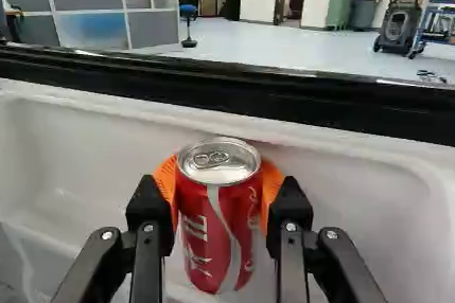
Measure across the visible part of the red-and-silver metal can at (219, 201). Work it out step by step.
Actual span ≈ 10.7 cm
Opposite edges: (219, 137), (219, 292)
Span in the image = 292 − 137 = 155 px
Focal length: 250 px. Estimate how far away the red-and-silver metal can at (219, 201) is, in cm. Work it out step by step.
Depth = focal length × actual span / span in the image = 250 × 10.7 / 155 = 17.3 cm
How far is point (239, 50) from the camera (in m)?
4.579
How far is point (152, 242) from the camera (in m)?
0.118
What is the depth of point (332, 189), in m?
0.180
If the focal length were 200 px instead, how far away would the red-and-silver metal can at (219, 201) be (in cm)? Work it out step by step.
Depth = focal length × actual span / span in the image = 200 × 10.7 / 155 = 13.8 cm
